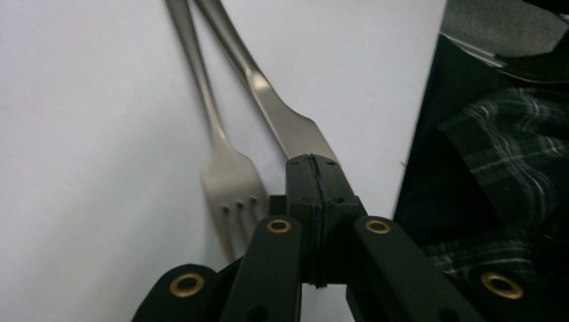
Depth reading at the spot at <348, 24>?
Its depth is about 6.7 in.

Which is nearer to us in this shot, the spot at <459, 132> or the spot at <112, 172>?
The spot at <112, 172>, by the look of it.

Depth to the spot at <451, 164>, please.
The camera is 8.4 in from the spot at <451, 164>.

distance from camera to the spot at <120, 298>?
The depth is 3.9 in.

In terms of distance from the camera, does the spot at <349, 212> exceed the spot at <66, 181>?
Nope

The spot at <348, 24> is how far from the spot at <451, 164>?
Close to 5.0 in.

